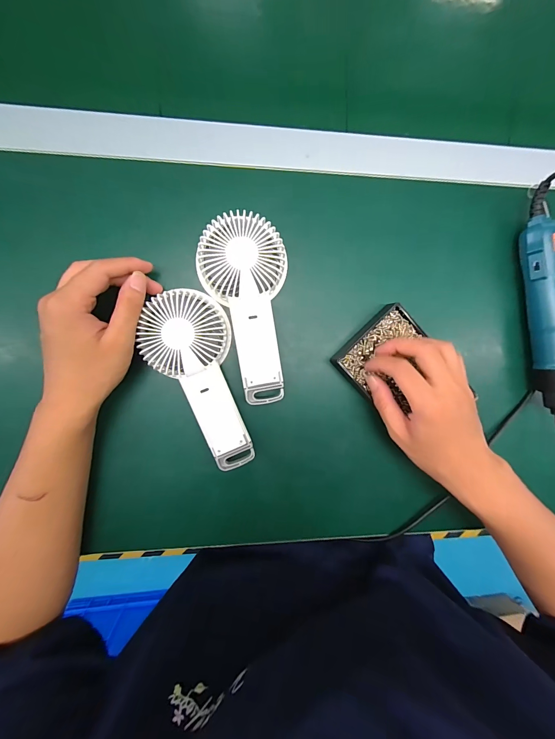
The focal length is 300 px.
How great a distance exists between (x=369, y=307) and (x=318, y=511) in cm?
23.4

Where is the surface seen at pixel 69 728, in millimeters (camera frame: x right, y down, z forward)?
(-148, 256, 214)

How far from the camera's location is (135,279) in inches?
10.34

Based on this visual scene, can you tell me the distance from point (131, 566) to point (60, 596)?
3.124 ft

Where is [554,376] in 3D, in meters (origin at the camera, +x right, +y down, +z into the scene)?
(0.302, 0.007, 0.328)

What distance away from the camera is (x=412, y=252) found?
0.33 m

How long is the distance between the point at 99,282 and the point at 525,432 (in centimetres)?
49.2

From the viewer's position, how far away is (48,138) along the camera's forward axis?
0.980 feet

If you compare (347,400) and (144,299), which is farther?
(347,400)

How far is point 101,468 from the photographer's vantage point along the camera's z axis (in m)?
0.30

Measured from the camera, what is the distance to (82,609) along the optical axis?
0.96 m

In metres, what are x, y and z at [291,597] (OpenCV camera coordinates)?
(0.015, 0.240, 0.316)

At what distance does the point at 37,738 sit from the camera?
205 mm

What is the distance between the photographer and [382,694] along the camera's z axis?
0.20 metres

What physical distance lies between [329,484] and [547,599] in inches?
8.84

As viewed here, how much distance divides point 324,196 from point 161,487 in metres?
0.36

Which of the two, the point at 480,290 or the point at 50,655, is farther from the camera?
the point at 480,290

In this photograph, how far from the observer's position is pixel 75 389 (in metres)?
0.24

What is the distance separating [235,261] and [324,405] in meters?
0.17

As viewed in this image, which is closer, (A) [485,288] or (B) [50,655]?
(B) [50,655]

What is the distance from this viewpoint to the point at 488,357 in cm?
35.5
